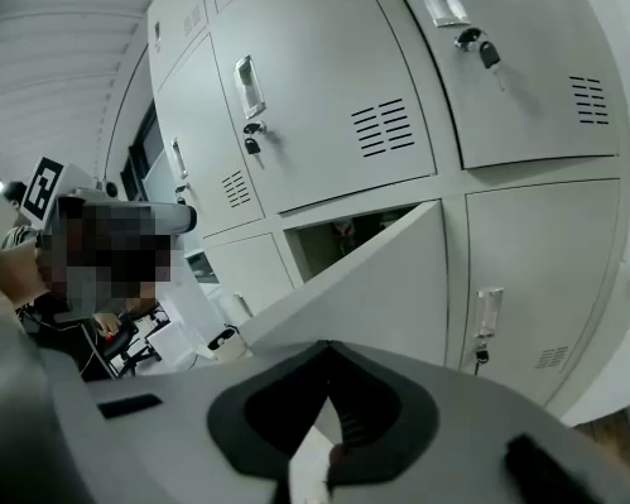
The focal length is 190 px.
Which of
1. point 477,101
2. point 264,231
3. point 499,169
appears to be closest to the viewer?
point 477,101

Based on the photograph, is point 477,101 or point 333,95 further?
point 333,95

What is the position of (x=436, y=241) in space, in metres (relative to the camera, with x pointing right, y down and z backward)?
(0.146, -0.012, -0.205)

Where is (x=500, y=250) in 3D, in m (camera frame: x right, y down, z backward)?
(0.246, 0.000, -0.190)

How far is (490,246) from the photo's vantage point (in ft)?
0.642

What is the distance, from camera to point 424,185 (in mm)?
208

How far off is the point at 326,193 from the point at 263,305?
352mm

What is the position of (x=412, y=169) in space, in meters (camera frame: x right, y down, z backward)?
(0.120, -0.102, -0.208)

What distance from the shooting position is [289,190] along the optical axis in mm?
295

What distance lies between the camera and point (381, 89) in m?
0.180

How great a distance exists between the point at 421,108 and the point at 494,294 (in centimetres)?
27.8

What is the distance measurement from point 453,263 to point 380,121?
214 millimetres

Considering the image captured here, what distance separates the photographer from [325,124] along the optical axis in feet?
0.750

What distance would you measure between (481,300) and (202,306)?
1705 millimetres

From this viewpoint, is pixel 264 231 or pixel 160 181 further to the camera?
pixel 160 181

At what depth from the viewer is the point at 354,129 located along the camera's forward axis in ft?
0.710

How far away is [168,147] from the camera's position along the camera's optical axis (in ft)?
1.356

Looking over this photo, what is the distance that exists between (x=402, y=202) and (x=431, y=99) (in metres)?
0.134

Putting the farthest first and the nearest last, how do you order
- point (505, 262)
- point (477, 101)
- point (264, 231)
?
point (264, 231) > point (505, 262) > point (477, 101)

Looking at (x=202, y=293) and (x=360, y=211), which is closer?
(x=360, y=211)

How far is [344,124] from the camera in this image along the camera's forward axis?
21.9cm

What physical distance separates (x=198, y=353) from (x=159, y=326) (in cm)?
103.2

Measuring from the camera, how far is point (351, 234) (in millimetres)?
557
